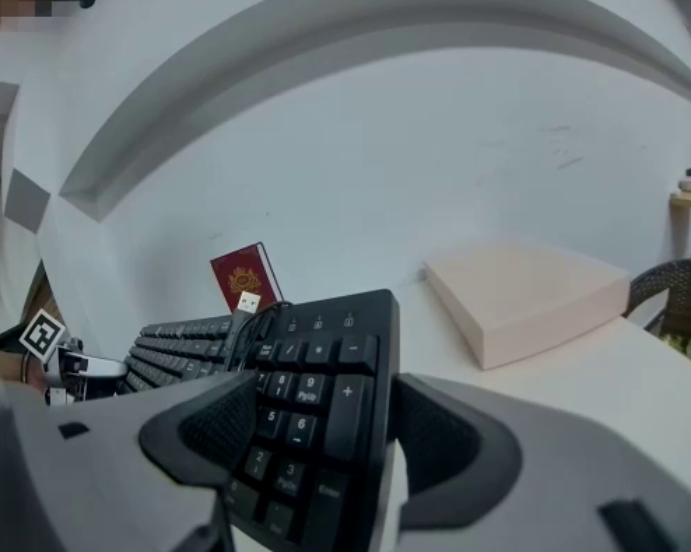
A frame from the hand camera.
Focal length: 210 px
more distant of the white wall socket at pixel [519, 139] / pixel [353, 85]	no white wall socket in this image
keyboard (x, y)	[305, 439]
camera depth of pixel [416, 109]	42 cm
